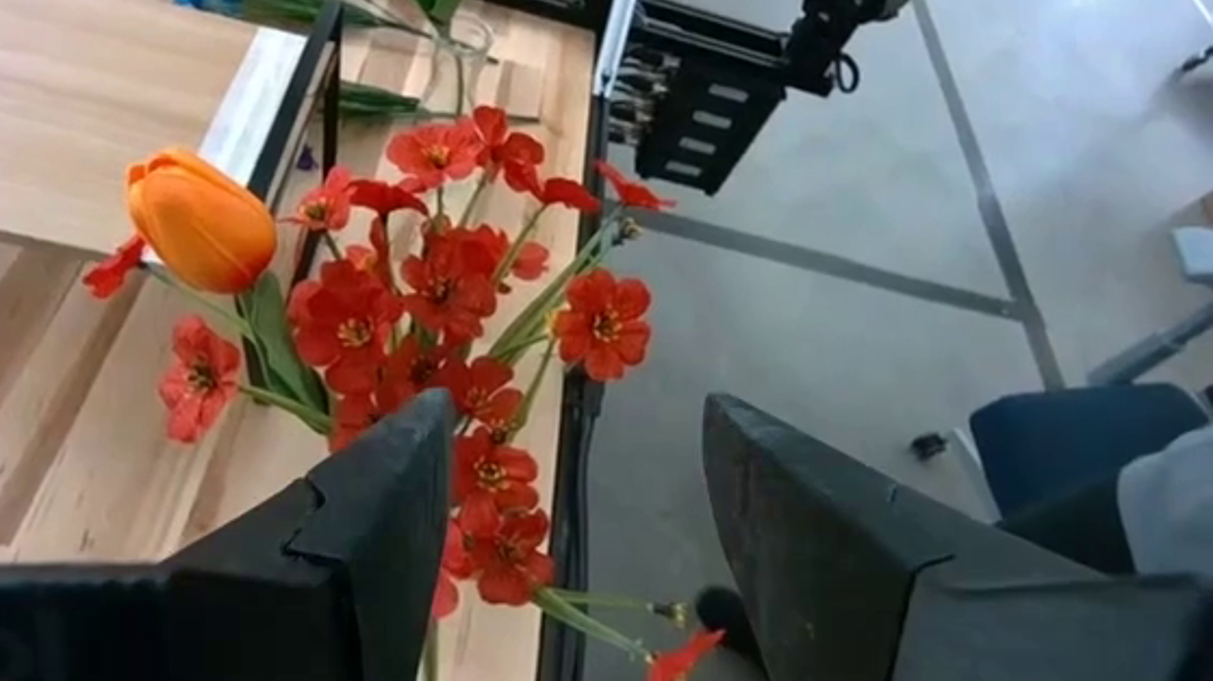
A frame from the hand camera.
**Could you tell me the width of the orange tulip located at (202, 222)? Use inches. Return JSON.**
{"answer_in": 1.1}

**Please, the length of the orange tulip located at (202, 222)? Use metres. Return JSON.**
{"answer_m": 0.044}

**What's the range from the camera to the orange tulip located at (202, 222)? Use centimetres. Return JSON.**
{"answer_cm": 19.1}

